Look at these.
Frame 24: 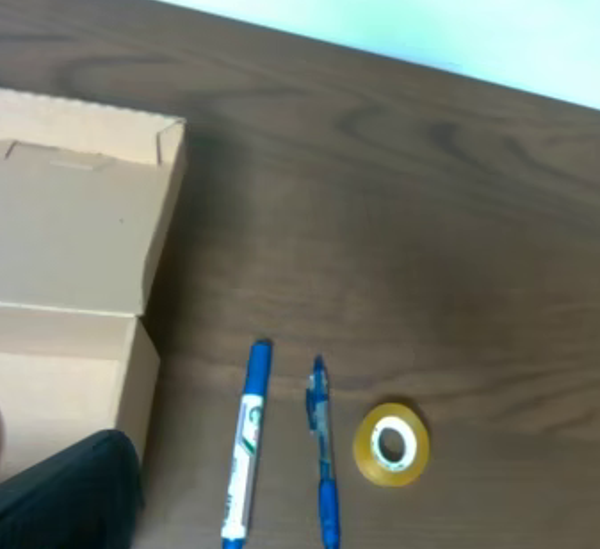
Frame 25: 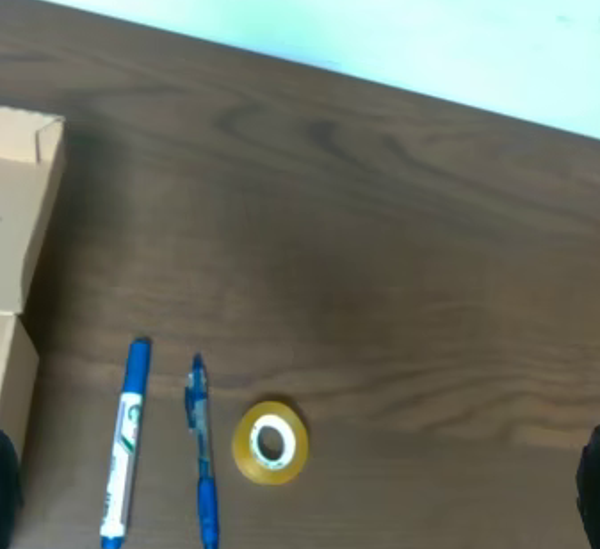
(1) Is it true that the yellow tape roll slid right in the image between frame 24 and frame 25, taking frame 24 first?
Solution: no
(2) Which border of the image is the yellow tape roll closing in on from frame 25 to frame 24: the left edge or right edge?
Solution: right edge
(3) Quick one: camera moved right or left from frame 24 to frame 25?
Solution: right
